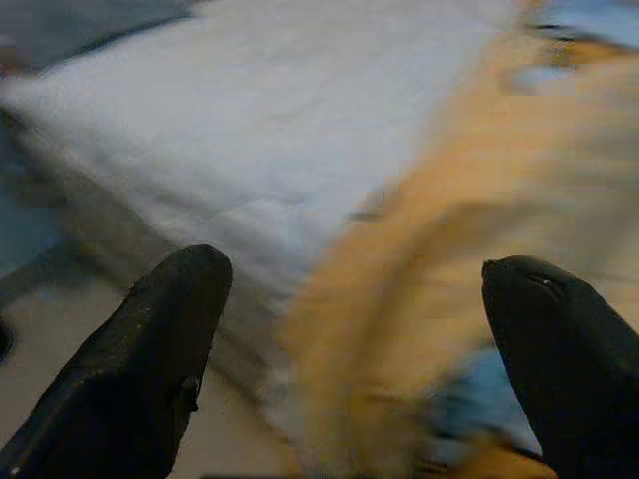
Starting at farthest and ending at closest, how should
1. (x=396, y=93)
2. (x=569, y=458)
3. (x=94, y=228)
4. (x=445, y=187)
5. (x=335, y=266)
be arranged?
(x=94, y=228) → (x=396, y=93) → (x=335, y=266) → (x=445, y=187) → (x=569, y=458)

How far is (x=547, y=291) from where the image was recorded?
7.7 cm

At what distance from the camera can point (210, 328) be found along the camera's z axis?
3.59 inches

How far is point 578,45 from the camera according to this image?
1.240 feet

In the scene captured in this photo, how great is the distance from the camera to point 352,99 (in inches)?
20.17

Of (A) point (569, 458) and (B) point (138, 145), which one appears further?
(B) point (138, 145)

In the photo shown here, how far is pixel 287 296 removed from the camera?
1.345 feet

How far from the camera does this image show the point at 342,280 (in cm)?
32.4

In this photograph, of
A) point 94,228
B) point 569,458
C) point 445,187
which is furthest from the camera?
point 94,228

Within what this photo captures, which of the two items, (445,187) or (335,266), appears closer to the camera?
(445,187)

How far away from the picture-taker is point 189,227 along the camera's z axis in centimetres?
47.8

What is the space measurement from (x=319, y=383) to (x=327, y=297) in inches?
3.16

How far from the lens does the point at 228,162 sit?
46.6 cm

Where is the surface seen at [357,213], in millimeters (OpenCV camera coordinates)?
(30, -24, 367)

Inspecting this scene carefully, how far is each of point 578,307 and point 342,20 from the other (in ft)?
2.857

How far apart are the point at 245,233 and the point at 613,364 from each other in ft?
1.271

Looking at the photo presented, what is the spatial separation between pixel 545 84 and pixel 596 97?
0.171ft

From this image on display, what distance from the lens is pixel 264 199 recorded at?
0.422 metres

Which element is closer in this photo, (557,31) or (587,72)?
(587,72)

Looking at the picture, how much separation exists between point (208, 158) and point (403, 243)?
293mm

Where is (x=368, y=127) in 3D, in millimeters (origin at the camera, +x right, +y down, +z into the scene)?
(49, -125, 452)

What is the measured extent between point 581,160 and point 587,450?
0.765ft

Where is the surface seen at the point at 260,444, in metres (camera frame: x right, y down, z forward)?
(-0.128, 0.408, 0.818)
